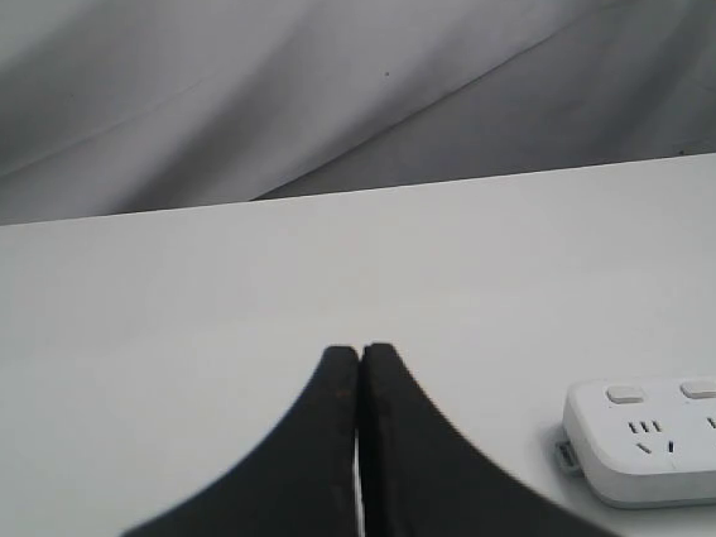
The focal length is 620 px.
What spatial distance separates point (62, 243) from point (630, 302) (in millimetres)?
533

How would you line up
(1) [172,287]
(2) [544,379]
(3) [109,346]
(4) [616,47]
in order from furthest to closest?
(4) [616,47]
(1) [172,287]
(3) [109,346]
(2) [544,379]

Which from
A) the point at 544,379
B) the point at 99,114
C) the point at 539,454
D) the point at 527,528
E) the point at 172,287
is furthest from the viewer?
the point at 99,114

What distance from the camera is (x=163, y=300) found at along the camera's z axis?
529mm

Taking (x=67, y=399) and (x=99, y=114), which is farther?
(x=99, y=114)

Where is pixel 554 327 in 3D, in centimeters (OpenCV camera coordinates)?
(14.5, 4.4, 46.2)

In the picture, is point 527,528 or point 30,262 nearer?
point 527,528

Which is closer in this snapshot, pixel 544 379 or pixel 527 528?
pixel 527 528

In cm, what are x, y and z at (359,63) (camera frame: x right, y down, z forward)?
(0.2, -29.5, 89.0)

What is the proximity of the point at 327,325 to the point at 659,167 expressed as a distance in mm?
458

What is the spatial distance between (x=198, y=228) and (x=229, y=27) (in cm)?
33.2

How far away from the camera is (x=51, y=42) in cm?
79.0

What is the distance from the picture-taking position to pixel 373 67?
89.6cm

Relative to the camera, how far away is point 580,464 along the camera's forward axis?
1.121ft

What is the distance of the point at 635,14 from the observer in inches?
36.80

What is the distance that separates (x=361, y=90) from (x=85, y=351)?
58.5cm

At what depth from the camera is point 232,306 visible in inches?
20.18

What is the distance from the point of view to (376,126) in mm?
945

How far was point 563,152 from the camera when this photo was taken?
1031 millimetres

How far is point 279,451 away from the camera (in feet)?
0.268

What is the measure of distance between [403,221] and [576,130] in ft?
1.734

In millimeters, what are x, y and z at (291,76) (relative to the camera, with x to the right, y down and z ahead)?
(-95, -273, 876)

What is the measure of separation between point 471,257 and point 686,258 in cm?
17.9
